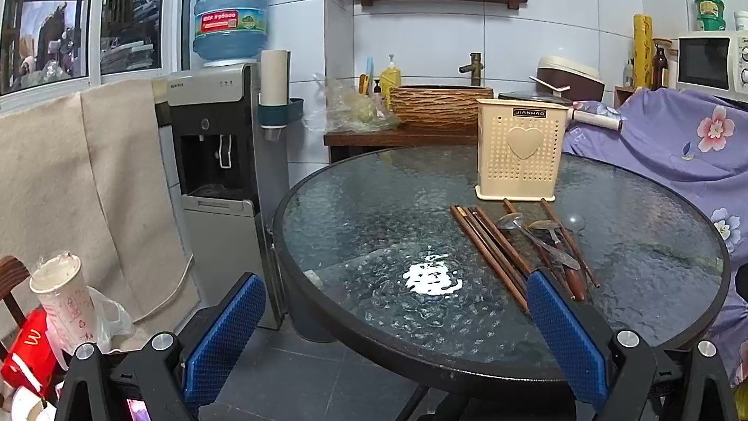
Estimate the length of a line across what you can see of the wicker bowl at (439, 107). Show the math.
True size ≈ 14.5 cm
Edges: (440, 129), (441, 85)
Size in the image = √((441 − 440)² + (129 − 85)²) = 44 px
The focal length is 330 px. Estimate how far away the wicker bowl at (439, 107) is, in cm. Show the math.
Distance = focal length × true size ÷ size in the image = 330 × 14.5 ÷ 44 = 108.8 cm
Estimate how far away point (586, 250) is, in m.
0.347
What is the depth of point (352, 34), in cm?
135.3
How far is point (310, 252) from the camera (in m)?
0.364
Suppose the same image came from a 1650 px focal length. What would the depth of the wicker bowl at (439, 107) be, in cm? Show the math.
Distance = focal length × true size ÷ size in the image = 1650 × 14.5 ÷ 44 = 543.8 cm
